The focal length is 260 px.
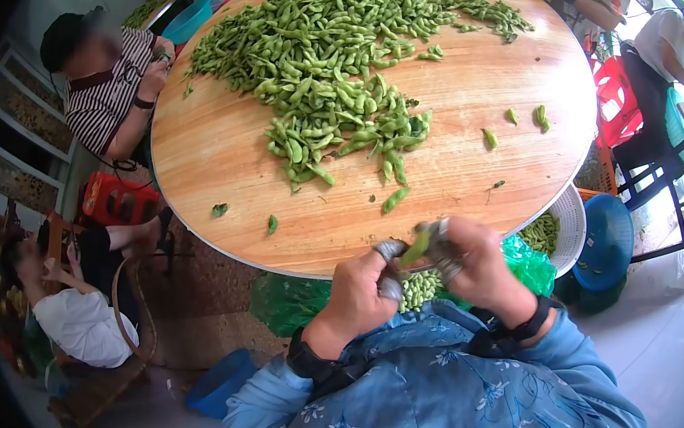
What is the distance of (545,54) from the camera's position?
0.332 m

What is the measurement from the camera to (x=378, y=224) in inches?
13.11

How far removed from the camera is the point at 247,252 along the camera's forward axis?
1.199 feet

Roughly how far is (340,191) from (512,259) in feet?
1.182

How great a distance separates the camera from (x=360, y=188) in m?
0.350

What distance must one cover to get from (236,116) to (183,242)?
3.906 ft

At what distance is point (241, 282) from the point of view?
115.6cm

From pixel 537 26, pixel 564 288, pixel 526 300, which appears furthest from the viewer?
pixel 564 288

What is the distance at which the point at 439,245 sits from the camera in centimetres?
22.7

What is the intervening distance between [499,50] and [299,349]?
0.591 m

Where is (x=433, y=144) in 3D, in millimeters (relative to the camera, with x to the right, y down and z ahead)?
(129, -98, 342)

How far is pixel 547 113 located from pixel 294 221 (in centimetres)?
44.9

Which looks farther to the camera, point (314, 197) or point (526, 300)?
point (314, 197)

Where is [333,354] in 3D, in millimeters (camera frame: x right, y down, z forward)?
(-11, 152, 253)

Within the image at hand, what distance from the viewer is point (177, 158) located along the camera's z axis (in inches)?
18.00

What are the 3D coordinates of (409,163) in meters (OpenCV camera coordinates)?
(0.093, -0.068, 0.343)

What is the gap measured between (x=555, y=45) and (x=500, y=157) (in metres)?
0.383

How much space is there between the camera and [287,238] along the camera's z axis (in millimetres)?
357

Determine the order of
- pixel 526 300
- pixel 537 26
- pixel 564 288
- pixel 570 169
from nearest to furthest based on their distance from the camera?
pixel 526 300, pixel 570 169, pixel 537 26, pixel 564 288

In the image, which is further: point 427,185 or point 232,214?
point 232,214

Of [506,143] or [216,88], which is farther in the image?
[216,88]

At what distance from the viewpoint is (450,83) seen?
36.2cm

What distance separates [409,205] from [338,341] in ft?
0.621
